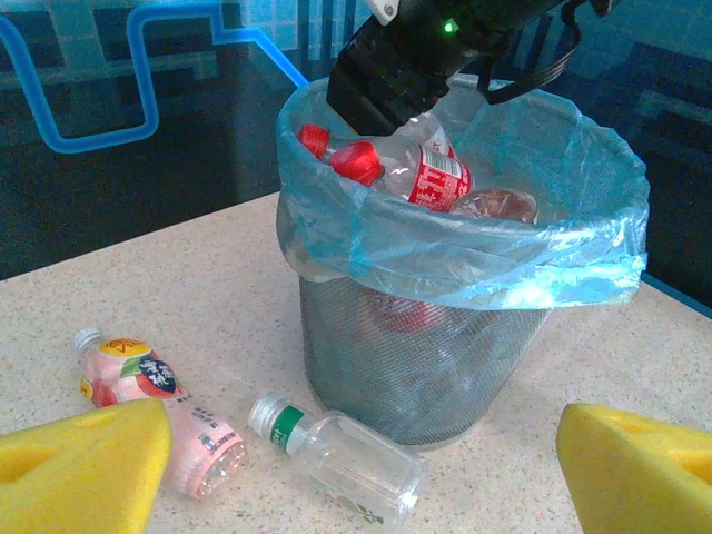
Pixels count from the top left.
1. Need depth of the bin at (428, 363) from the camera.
About 32 cm
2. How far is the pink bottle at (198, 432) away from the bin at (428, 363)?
About 20 cm
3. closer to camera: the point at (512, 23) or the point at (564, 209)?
The point at (512, 23)
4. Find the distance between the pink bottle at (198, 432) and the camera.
About 35 cm
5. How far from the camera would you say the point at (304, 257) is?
About 28 cm
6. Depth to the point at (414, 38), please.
About 25 cm
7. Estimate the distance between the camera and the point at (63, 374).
About 45 cm
